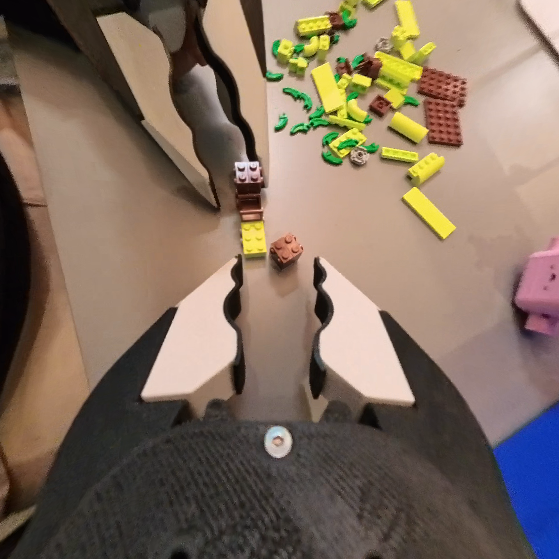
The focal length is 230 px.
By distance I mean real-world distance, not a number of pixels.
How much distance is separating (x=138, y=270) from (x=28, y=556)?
149 mm

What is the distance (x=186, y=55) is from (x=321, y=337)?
0.216 meters

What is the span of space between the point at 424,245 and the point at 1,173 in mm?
325

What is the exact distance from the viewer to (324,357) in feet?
0.239

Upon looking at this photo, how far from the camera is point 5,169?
0.175m

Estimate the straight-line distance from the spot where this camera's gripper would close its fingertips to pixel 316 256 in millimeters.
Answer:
41

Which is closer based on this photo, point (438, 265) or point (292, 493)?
point (292, 493)

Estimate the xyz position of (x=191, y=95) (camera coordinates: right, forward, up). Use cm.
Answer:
(-7.6, 20.2, 15.9)

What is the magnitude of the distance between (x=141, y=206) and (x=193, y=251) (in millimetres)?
53

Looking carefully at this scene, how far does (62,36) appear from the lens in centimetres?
19.9

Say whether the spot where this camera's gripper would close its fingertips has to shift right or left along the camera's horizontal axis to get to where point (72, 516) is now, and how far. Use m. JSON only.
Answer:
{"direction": "left", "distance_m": 0.036}

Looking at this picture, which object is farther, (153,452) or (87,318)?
(87,318)

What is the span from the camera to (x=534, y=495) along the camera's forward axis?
0.120 m

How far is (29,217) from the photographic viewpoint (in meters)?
0.177

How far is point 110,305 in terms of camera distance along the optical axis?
0.159 metres

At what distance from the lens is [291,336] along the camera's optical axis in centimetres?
16.6

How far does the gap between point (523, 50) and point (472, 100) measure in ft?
0.351

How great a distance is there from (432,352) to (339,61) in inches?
10.84

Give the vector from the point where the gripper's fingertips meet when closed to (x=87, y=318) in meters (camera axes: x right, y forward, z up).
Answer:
(-0.127, 0.003, -0.040)

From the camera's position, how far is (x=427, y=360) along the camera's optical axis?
72 millimetres

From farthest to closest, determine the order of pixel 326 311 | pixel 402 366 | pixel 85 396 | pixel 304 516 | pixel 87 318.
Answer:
pixel 85 396
pixel 87 318
pixel 326 311
pixel 402 366
pixel 304 516

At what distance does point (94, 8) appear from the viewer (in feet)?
0.353

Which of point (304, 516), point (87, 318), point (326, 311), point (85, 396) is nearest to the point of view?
point (304, 516)

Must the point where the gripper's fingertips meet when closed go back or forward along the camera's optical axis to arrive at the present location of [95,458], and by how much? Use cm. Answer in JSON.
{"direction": "back", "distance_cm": 10.2}

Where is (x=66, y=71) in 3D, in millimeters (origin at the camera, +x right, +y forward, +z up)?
(-177, 195, 172)

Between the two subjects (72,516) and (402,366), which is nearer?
(72,516)

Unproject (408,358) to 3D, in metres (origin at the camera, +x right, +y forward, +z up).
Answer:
(0.040, 0.073, -0.024)
